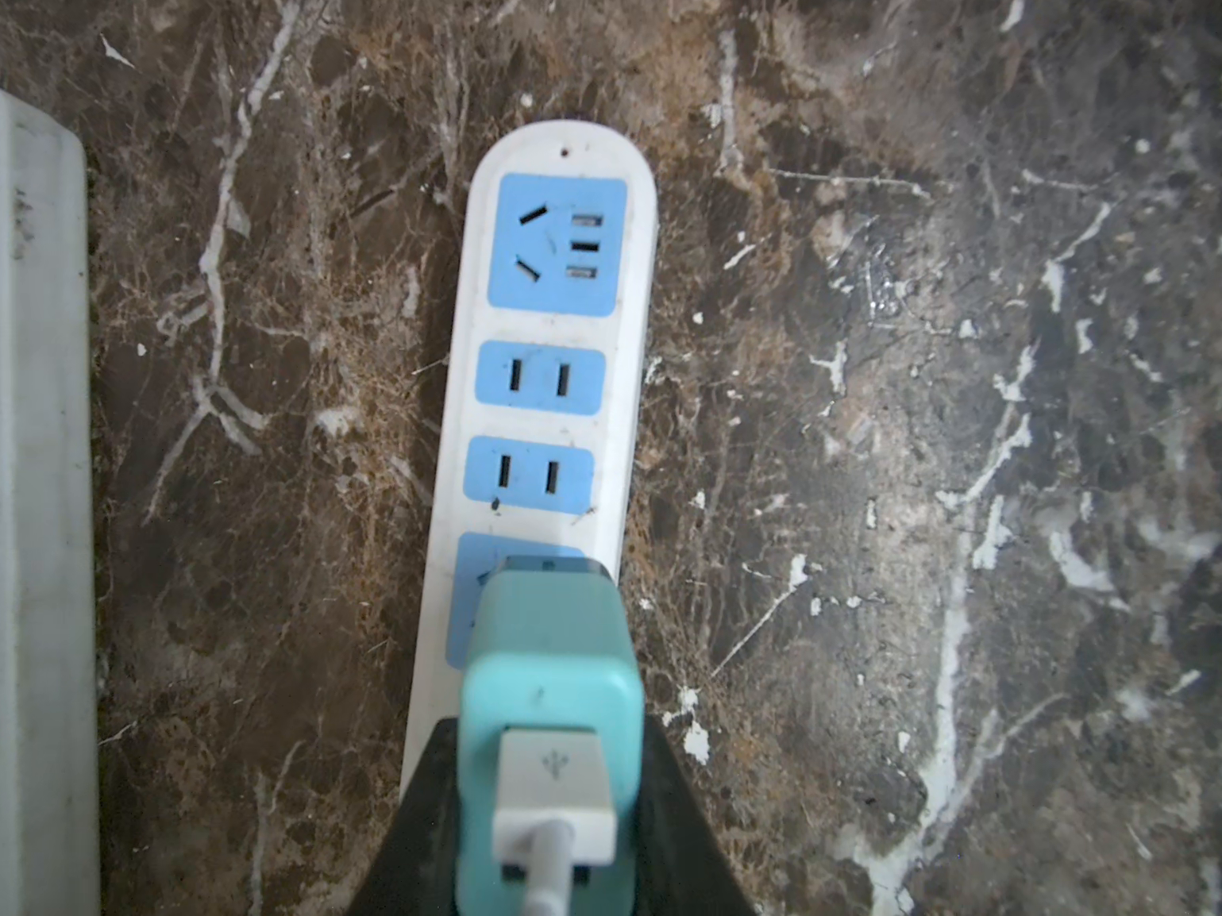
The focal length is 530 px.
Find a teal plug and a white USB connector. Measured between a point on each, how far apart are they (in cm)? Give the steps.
Teal plug: pixel (544, 648), depth ~ 7.2 cm
White USB connector: pixel (552, 798), depth ~ 6.0 cm
Gap across the image ~ 1.1 cm
Depth gap = 7.2 - 6.0 = 1.2 cm
Distance = sqrt(gap across the image**2 + depth gap**2) = sqrt(1.1**2 + 1.2**2) = 1.6 cm
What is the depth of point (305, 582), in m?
0.177
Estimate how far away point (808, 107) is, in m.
0.159
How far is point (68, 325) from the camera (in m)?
0.181
